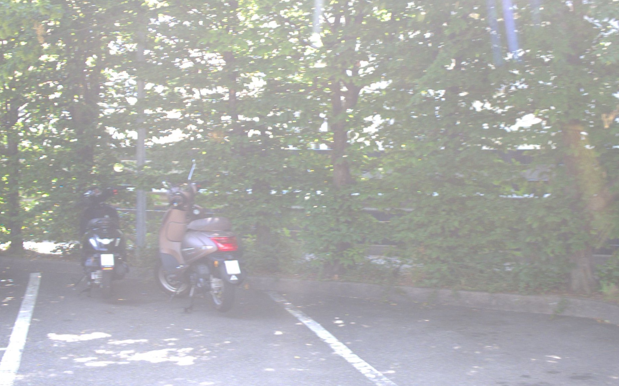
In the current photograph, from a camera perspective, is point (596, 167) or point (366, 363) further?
point (596, 167)

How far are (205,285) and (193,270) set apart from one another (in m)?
0.39

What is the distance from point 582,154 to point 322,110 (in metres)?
3.02

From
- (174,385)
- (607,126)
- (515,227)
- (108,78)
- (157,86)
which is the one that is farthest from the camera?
(108,78)

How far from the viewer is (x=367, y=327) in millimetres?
9714

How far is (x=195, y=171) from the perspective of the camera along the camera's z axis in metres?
12.3

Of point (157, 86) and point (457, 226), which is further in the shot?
point (157, 86)

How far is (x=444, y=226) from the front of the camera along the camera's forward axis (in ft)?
36.1

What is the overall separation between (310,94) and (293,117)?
0.87 metres

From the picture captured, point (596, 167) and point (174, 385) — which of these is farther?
point (596, 167)

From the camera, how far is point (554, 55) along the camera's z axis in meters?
9.19

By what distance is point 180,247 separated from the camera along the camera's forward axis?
11.1 m

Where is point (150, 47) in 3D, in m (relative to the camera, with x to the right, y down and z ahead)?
(-1.86, -1.70, 13.44)

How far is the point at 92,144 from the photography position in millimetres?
13344

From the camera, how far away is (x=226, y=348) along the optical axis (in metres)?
8.82

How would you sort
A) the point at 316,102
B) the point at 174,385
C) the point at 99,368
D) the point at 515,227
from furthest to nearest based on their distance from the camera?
the point at 316,102 > the point at 515,227 > the point at 99,368 > the point at 174,385

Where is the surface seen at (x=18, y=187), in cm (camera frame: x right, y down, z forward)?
(-368, -8, 1448)

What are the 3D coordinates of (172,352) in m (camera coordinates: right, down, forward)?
(-1.04, 1.20, 8.70)

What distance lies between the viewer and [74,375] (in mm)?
7877

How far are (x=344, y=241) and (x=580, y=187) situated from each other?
261cm

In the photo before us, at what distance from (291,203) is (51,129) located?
432 centimetres

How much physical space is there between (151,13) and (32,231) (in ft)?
12.0

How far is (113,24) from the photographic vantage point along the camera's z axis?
43.1 feet
